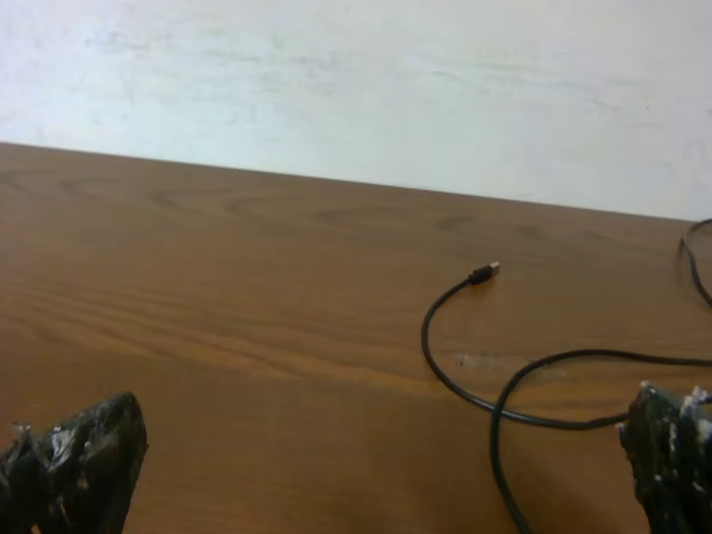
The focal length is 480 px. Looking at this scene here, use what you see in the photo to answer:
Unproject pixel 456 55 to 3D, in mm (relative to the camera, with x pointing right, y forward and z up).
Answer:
(111, 527, 234)

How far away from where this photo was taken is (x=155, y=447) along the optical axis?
0.922 ft

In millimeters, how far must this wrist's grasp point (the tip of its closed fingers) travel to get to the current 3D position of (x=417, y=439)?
211

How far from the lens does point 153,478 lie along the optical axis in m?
0.27

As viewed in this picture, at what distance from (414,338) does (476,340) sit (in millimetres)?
49

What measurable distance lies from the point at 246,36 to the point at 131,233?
261mm

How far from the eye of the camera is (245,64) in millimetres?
572

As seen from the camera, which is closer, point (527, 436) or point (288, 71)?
point (527, 436)

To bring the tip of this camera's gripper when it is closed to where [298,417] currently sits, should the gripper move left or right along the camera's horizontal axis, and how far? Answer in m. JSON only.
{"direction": "left", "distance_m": 0.039}

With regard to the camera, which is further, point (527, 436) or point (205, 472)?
point (527, 436)

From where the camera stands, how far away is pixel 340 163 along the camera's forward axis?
2.018ft

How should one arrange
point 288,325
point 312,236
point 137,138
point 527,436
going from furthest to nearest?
1. point 137,138
2. point 312,236
3. point 288,325
4. point 527,436

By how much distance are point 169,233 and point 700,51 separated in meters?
0.58

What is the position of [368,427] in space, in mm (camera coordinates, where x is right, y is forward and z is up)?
(8, 297, -99)

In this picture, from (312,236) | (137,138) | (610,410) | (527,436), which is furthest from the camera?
(137,138)

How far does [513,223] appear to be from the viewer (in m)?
0.55

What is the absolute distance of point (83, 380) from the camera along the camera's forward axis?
12.69 inches

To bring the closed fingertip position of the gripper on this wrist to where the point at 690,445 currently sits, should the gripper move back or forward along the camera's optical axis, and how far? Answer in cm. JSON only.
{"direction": "back", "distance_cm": 2.0}

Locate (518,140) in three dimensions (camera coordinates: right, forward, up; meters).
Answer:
(0.193, 0.561, 0.150)

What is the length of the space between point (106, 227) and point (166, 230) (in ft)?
0.20

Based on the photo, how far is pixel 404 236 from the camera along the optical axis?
506 millimetres

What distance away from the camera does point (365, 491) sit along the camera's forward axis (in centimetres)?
26.1

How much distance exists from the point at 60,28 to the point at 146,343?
1.517 feet

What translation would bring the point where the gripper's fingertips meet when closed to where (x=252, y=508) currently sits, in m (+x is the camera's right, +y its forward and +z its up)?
(-0.057, 0.157, -0.091)

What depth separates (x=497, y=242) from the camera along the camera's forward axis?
1.658 feet

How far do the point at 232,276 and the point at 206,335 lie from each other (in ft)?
0.26

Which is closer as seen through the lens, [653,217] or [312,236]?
[312,236]
